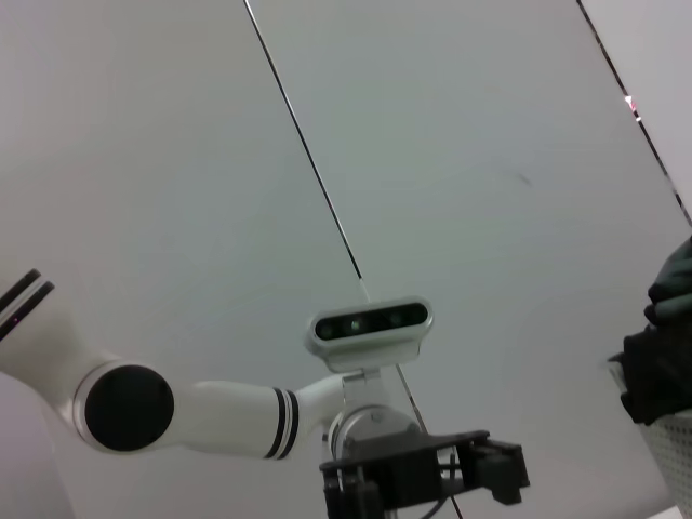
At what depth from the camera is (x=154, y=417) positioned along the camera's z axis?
17.79 inches

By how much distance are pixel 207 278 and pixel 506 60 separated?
457 millimetres

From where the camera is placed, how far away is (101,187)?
78.7 centimetres

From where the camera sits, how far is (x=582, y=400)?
745 mm

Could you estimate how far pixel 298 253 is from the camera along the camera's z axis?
2.556 feet

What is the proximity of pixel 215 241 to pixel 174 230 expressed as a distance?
1.98 inches

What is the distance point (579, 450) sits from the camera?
734 mm

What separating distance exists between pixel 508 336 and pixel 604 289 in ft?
0.416

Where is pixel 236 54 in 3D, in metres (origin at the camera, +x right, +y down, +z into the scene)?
(-0.147, -0.259, 0.825)

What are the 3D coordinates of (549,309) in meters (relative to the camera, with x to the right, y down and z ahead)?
(0.229, 0.056, 0.765)

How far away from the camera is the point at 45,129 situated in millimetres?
799

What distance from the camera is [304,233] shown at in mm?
784

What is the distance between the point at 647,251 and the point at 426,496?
0.517 m

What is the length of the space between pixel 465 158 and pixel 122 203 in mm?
416

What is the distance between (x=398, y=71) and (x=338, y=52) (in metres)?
0.079

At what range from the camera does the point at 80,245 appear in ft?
2.547

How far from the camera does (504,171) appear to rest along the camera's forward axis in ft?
2.617

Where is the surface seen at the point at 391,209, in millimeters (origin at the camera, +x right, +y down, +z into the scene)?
(47, -63, 789)
